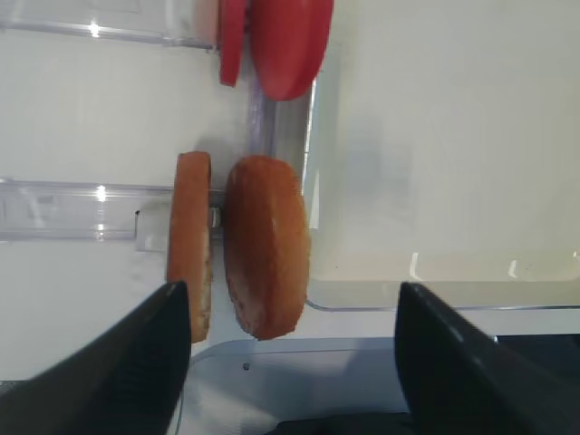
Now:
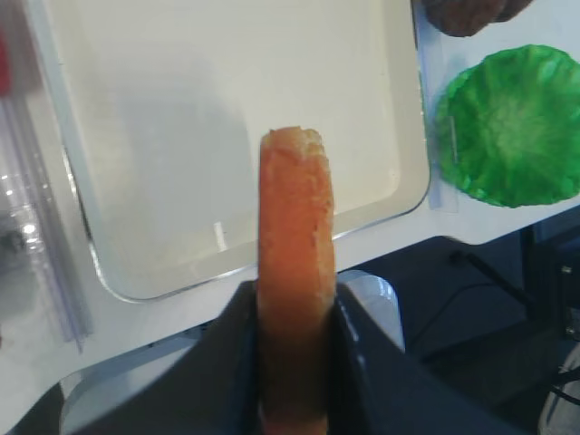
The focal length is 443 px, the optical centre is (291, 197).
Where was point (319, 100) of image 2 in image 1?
[538, 165]
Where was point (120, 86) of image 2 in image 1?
[360, 105]
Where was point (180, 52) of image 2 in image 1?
[425, 85]
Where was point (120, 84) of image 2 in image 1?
[361, 103]
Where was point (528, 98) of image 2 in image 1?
out of view
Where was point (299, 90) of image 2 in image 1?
[522, 150]
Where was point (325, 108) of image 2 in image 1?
[541, 175]
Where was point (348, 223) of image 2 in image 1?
[520, 296]
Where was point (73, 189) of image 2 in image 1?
hidden
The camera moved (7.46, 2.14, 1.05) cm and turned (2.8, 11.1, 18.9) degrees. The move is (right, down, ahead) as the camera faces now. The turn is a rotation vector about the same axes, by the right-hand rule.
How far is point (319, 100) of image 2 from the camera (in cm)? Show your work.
In image 1: (538, 165)
Lens distortion: small
Corrected for the turn = (538, 165) rotated by (-2.8, -11.1, -18.9) degrees = (418, 130)
Shift in x = 418 - 319 = 99 px
Pixels from centre = 418 - 291 = 127 px
Depth = (focal length * move right - pixels from centre * move ahead) / shift = (443 * 7.46 - 127 * 1.05) / 99 = (3304.78 - 133.35) / 99 = 3171.43 / 99 = 32.0 cm
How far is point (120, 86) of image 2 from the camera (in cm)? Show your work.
In image 1: (360, 105)
Lens distortion: small
Corrected for the turn = (360, 105) rotated by (-2.8, -11.1, -18.9) degrees = (245, 124)
Shift in x = 245 - 120 = 125 px
Pixels from centre = 245 - 291 = -46 px
Depth = (focal length * move right - pixels from centre * move ahead) / shift = (443 * 7.46 - (-46) * 1.05) / 125 = (3304.78 - (-48.3)) / 125 = 3353.08 / 125 = 26.8 cm
